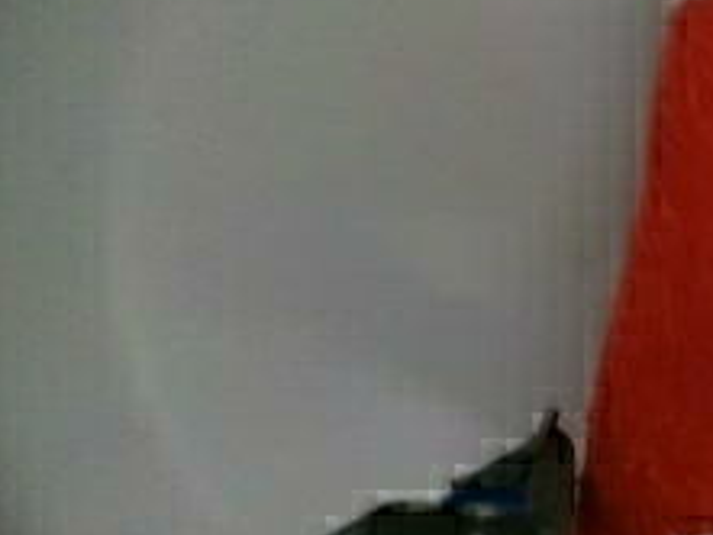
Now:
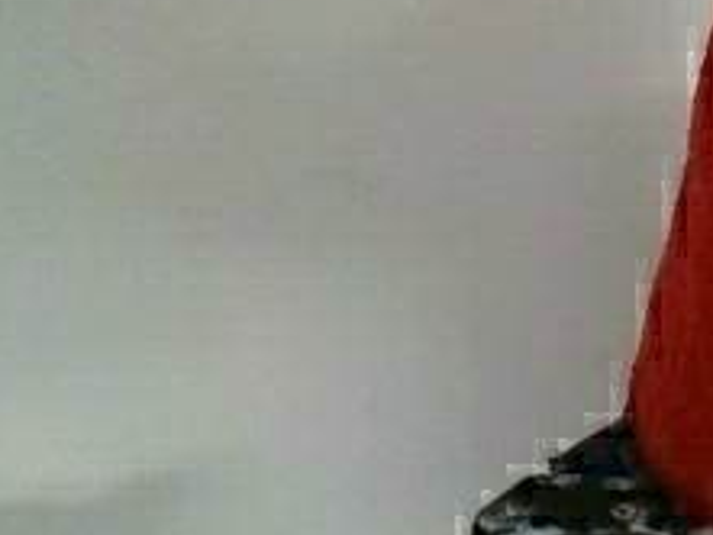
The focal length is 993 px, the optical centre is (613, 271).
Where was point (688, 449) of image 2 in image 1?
moved
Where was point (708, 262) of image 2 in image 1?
moved
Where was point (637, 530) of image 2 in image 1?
on the gripper
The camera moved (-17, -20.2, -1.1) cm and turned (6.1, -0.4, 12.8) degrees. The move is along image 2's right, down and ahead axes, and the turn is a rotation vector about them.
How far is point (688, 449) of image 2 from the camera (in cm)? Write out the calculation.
In image 1: it moved, so can't triangulate
Depth by eye ~ 13.9 cm
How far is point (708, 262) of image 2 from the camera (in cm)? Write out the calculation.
In image 1: it moved, so can't triangulate
Depth by eye ~ 14.3 cm
